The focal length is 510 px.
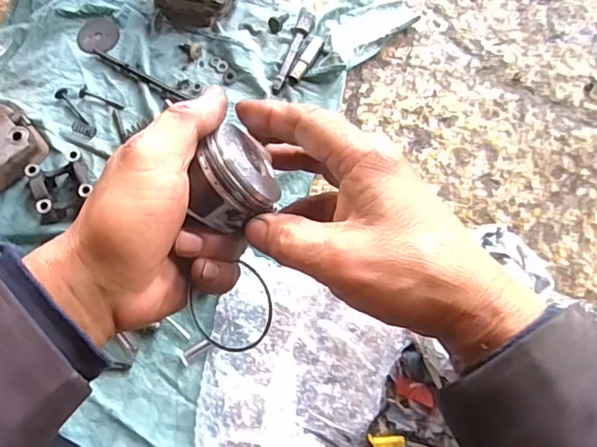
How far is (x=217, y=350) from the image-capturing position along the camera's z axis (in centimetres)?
62.1

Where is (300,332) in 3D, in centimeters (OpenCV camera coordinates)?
(0.1, 12.8, 62.3)

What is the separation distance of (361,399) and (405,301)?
0.421 metres

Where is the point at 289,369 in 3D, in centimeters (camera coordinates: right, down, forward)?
(-1.2, 16.8, 61.1)

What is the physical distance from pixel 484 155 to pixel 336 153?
0.543 metres

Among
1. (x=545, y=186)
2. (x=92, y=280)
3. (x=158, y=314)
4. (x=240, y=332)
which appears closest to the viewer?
(x=92, y=280)

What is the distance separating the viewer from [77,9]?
762 mm

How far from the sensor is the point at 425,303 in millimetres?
216

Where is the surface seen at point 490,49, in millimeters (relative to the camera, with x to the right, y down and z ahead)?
(286, -262, 777)

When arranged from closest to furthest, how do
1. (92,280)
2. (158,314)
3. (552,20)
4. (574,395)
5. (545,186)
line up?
(574,395) → (92,280) → (158,314) → (545,186) → (552,20)

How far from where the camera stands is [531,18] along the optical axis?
797 millimetres

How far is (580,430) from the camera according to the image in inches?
7.89

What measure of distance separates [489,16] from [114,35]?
57.8 centimetres

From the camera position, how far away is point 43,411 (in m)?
0.220

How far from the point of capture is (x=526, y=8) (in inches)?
31.51

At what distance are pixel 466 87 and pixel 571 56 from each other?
169 mm

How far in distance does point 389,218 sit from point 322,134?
53 mm

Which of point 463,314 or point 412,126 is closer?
point 463,314

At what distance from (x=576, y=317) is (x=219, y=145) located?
0.168 meters

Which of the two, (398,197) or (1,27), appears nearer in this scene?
(398,197)

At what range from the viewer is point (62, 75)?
2.419 ft

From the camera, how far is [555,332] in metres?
0.211

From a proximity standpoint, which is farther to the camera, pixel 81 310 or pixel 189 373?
pixel 189 373
